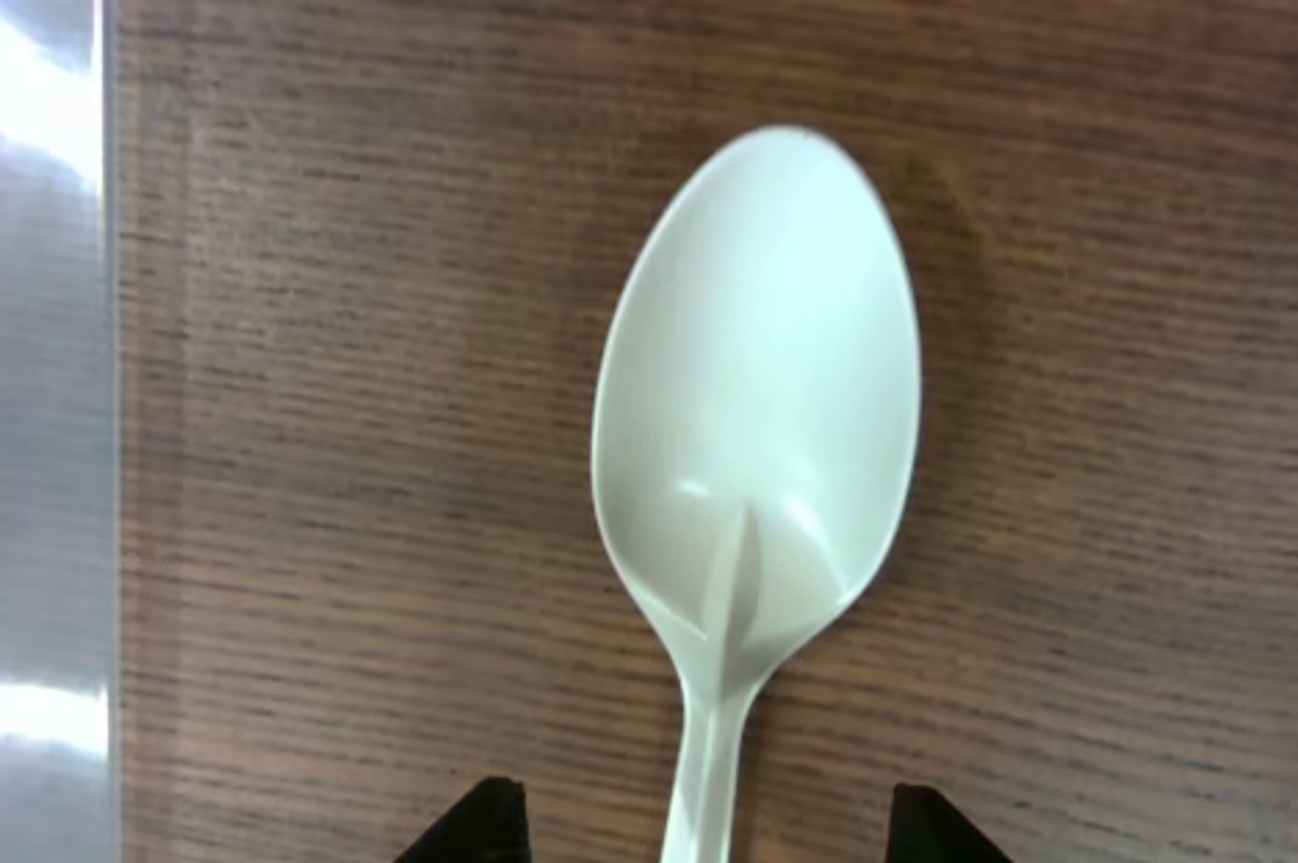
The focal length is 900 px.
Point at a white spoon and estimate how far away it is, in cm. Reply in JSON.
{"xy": [759, 385], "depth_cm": 10.1}
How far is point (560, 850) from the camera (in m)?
0.132
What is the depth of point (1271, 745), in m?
0.117
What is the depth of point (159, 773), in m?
0.136
